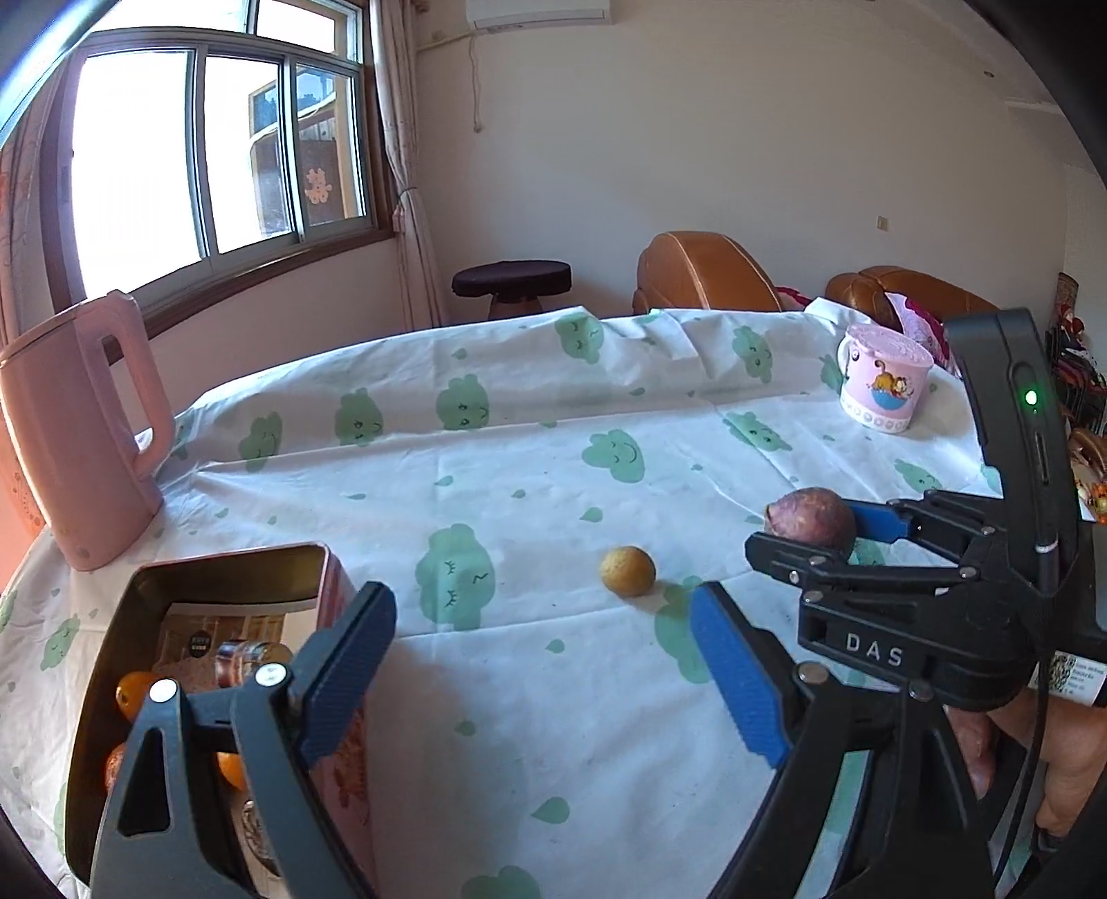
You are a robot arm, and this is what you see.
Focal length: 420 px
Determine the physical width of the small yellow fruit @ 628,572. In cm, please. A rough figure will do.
Close to 3 cm.
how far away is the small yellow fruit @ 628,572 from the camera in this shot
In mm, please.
Looks like 197 mm.
